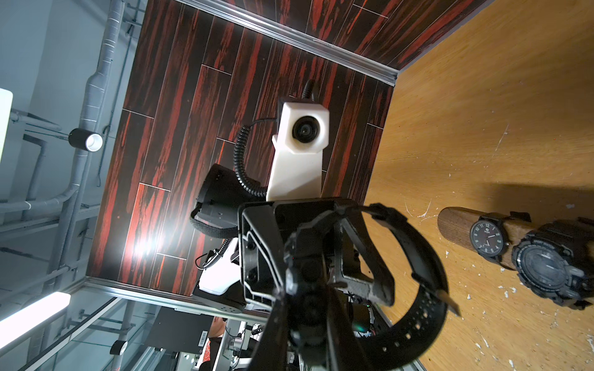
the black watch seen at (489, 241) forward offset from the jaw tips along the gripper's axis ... 13 centimeters
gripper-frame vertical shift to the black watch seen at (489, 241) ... Down: 8 centimeters
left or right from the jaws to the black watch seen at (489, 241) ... Right
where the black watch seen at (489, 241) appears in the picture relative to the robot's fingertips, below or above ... Above
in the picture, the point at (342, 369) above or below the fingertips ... Below
